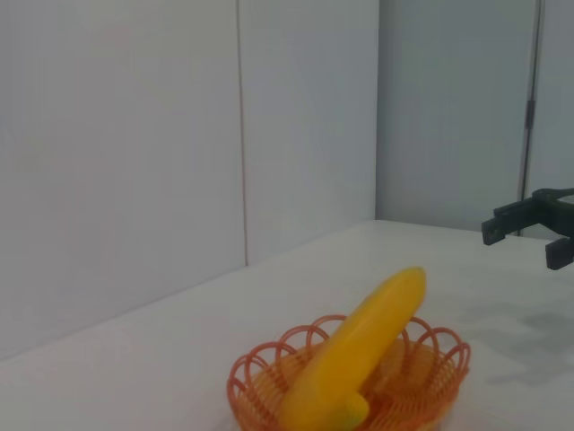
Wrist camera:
From this vantage point, how far off is the basket at (446, 361) in cm? Number only.
37.8
From this vantage point, how far off is the point at (162, 15) in cm? Number only.
55.3
From this vantage point, how far off is the point at (418, 379) in cm? Number only.
37.2
